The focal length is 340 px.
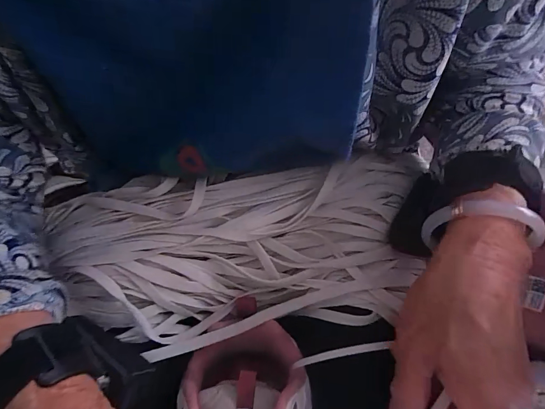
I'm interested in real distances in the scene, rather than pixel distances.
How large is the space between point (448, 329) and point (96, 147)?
0.964ft

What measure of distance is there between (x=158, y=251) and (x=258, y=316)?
95 mm

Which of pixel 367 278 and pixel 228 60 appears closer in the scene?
pixel 228 60

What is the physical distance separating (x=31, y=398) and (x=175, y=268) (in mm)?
121

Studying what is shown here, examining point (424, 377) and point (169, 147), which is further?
point (169, 147)

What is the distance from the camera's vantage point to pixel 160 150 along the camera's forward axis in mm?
271

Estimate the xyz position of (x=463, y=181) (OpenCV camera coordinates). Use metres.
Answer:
(0.135, -0.016, 0.237)

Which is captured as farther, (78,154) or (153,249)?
(78,154)

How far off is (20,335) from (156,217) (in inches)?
4.71

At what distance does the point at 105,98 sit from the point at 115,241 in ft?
0.353

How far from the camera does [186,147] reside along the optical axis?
0.835 feet

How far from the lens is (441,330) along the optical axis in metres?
0.182

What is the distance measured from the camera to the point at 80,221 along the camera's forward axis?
0.280 meters

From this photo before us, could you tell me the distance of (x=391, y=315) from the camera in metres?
0.249

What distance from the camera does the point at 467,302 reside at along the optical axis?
0.587ft

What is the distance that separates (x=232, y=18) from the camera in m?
0.188

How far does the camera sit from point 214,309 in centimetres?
27.4

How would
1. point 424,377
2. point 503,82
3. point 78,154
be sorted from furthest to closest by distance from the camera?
point 78,154, point 503,82, point 424,377

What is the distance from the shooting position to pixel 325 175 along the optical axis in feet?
0.927

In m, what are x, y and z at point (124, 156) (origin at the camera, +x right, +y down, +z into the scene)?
(-0.131, -0.043, 0.297)

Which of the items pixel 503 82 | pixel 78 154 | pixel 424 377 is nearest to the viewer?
pixel 424 377

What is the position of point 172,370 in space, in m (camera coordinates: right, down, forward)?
(-0.079, 0.130, 0.264)

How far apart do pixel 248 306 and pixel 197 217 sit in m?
0.085
